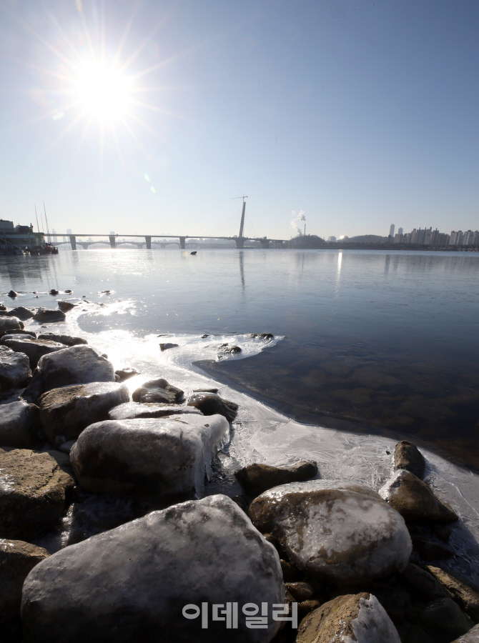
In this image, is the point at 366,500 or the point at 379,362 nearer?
the point at 366,500

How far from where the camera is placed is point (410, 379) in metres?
6.59

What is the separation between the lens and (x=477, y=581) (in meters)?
2.49

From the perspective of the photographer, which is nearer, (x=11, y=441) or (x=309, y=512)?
(x=309, y=512)

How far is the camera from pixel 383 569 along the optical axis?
2227 millimetres

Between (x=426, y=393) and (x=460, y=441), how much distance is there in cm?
165

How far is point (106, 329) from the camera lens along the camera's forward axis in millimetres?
10078

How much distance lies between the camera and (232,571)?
5.98ft

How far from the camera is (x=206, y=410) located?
467cm

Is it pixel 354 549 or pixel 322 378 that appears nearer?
pixel 354 549

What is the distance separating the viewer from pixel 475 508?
326 cm

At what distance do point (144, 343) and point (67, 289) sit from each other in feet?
45.9

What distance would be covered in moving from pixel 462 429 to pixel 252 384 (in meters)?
3.67

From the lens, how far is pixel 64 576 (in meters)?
1.76

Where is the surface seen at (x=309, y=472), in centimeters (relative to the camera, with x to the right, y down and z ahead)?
(84, 183, 356)

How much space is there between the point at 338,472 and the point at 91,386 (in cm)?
353

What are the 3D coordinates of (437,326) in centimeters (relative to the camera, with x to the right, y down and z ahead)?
(722, 20, 1074)

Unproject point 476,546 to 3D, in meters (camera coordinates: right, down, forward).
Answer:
(2.26, 2.14, 2.81)

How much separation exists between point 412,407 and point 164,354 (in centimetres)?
567

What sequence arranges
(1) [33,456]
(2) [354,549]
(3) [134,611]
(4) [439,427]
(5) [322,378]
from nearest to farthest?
1. (3) [134,611]
2. (2) [354,549]
3. (1) [33,456]
4. (4) [439,427]
5. (5) [322,378]

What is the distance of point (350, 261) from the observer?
165 feet

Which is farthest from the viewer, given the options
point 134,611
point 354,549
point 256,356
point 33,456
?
point 256,356

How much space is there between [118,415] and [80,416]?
1.75ft
